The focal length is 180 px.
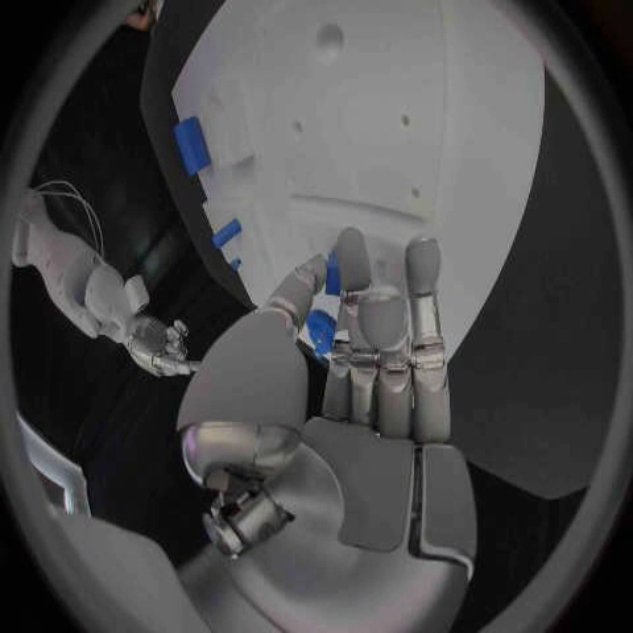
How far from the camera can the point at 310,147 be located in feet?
0.333

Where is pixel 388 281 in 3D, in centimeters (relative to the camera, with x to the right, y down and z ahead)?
(5.2, -2.1, 12.7)

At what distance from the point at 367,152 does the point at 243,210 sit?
0.515ft

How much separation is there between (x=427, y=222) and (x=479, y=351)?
101 mm

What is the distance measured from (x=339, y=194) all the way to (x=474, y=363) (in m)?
0.162

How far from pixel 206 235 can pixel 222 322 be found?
0.778m

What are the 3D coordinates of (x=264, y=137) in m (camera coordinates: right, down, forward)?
(-0.047, -0.122, 0.120)

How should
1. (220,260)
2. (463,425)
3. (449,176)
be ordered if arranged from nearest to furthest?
(449,176)
(463,425)
(220,260)

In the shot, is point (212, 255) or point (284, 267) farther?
point (212, 255)

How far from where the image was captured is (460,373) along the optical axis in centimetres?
14.1

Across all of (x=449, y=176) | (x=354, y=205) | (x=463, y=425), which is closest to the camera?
(x=449, y=176)

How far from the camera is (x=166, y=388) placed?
0.845 m

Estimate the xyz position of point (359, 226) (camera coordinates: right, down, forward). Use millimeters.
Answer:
(30, -53, 124)

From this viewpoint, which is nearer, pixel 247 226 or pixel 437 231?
pixel 437 231

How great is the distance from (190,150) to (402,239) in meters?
0.252

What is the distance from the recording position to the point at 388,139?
73 mm

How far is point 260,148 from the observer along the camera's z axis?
129 mm

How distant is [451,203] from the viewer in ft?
0.251

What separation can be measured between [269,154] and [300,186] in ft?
0.136

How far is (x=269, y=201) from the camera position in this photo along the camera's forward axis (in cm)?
16.6

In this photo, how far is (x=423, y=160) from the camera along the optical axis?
0.069m

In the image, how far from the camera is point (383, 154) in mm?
80

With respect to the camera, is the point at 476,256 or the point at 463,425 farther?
the point at 463,425
